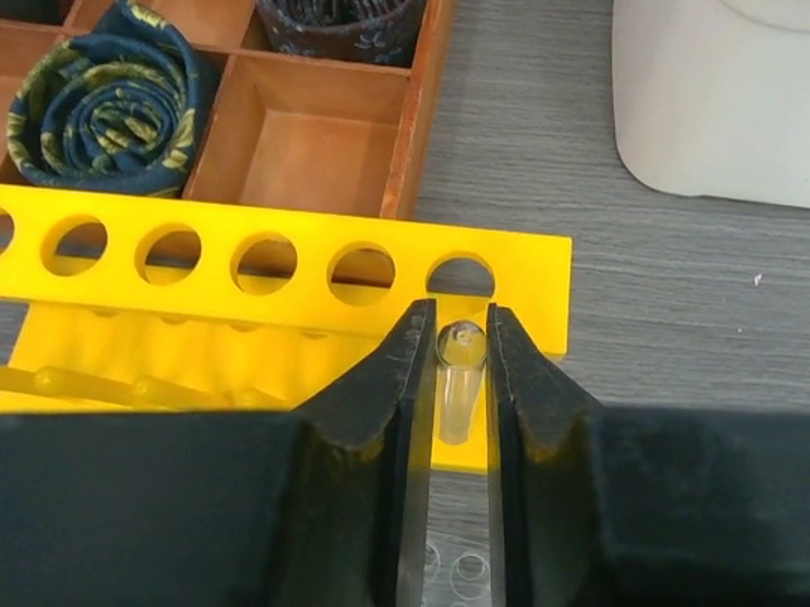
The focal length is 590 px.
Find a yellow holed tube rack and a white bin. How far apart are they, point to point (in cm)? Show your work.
Yellow holed tube rack: pixel (123, 333), depth ≈ 25.5 cm
White bin: pixel (780, 38), depth ≈ 17.7 cm
Offset across the image ≈ 26.6 cm
Depth offset = 25.5 - 17.7 = 7.8 cm
Distance = √(offset across the image² + depth offset²) = √(26.6² + 7.8²) = 27.7 cm
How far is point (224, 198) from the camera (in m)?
0.273
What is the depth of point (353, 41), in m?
0.254
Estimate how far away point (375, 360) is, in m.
0.103
